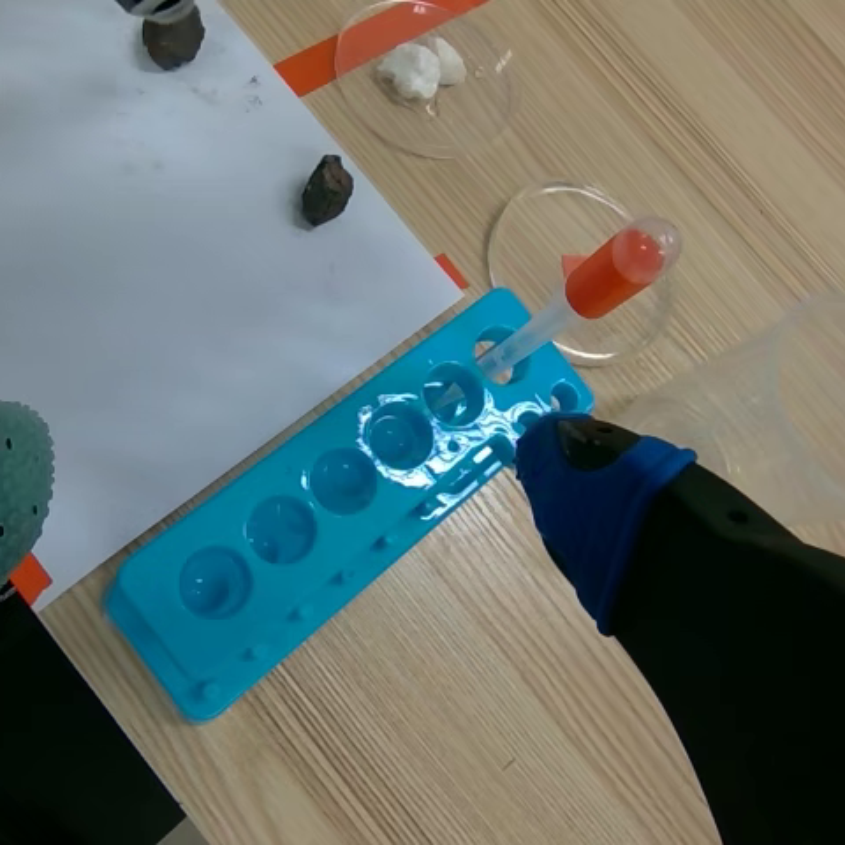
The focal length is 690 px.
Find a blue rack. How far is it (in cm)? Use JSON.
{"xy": [360, 511], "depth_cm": 19.7}
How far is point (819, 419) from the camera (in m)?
0.342
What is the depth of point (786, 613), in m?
0.070
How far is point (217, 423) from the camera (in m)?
0.265
